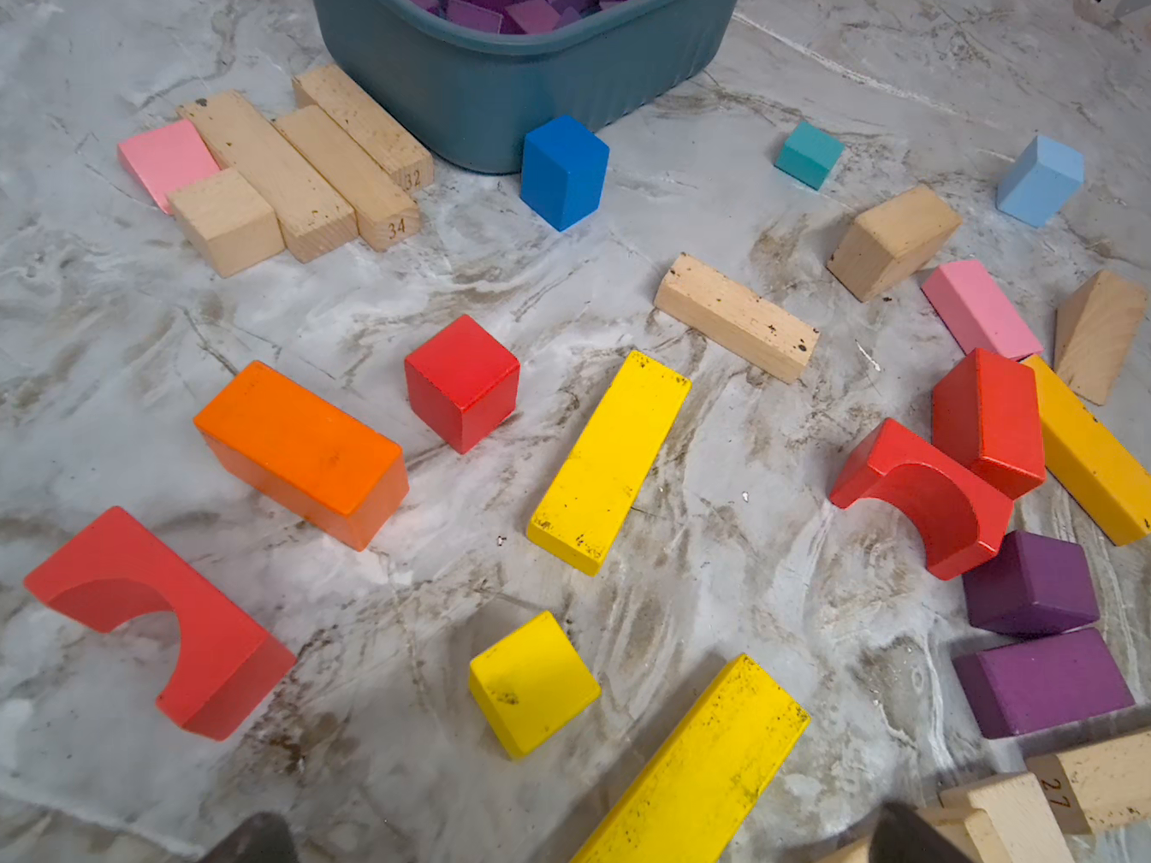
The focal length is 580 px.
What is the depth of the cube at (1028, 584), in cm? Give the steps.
Physical span ≈ 3.9 cm
Edges: (1020, 531), (1037, 636)
Apparent span = √((1037 − 1020)² + (636 − 531)²) = 106 px
Distance from the camera = focal length × physical span ÷ apparent span = 580 × 3.9 ÷ 106 = 21.3 cm
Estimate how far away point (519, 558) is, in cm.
20.6
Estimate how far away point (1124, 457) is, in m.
0.263
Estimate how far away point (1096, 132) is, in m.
0.424
